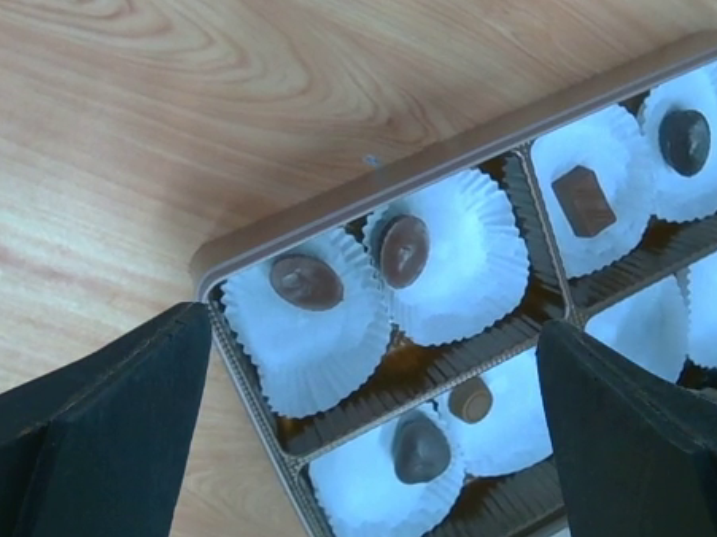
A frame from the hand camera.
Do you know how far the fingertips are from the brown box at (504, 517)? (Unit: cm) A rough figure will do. Around 26 centimeters, I'd say.
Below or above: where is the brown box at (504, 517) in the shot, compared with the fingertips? The brown box at (504, 517) appears below the fingertips in the shot.
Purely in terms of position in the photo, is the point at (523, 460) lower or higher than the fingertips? The point at (523, 460) is lower in the photo.
